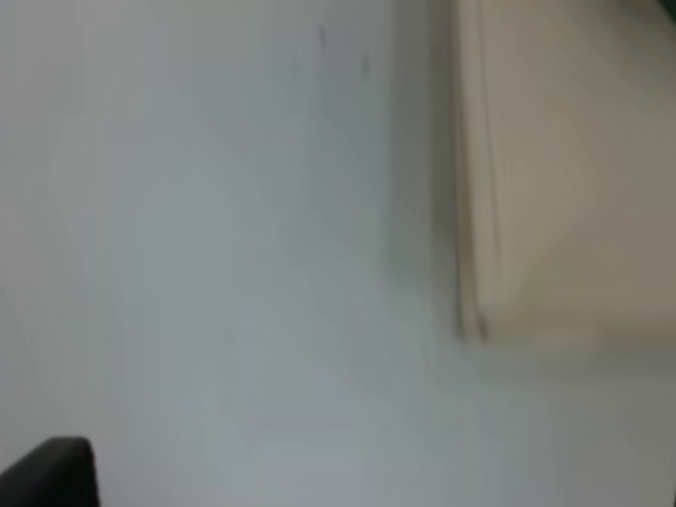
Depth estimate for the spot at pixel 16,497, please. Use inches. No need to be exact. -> The spot at pixel 16,497 sits about 4 inches away.
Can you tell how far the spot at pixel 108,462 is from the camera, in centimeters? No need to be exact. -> About 39 centimeters.
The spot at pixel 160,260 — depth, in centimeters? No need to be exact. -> It's about 40 centimeters away.
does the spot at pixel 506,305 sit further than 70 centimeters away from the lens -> No.
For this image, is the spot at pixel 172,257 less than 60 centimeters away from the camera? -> Yes.
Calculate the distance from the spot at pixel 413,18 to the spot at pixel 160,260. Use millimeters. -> About 159 millimeters, straight-line.
